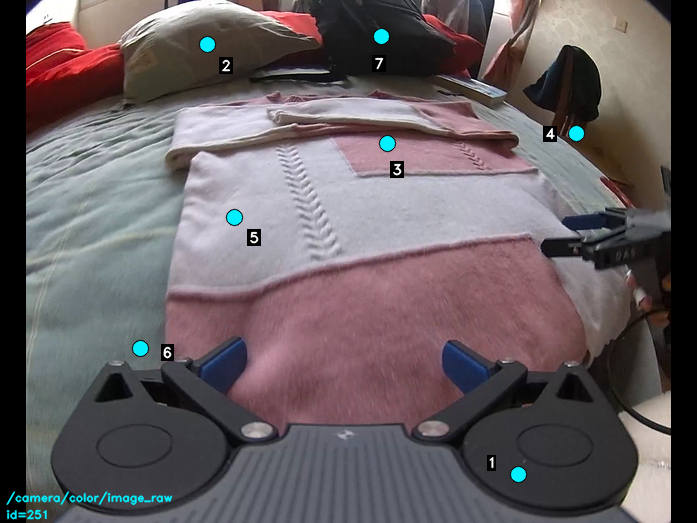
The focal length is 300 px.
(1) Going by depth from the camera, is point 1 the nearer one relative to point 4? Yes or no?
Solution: Yes.
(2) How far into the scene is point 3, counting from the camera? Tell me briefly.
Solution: Point 3 lies at roughly 32.0 centimeters from the camera.
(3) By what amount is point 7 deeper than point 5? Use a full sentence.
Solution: How much farther point 7 is than point 5 from the camera: 29.9 centimeters.
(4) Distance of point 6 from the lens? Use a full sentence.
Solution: From the look of it, point 6 is 13.2 centimeters from the camera.
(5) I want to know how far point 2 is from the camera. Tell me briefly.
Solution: Point 2 is at a depth of 45.1 centimeters.
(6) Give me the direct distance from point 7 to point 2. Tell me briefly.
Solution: Going straight from point 7 to point 2 covers 37.7 centimeters.
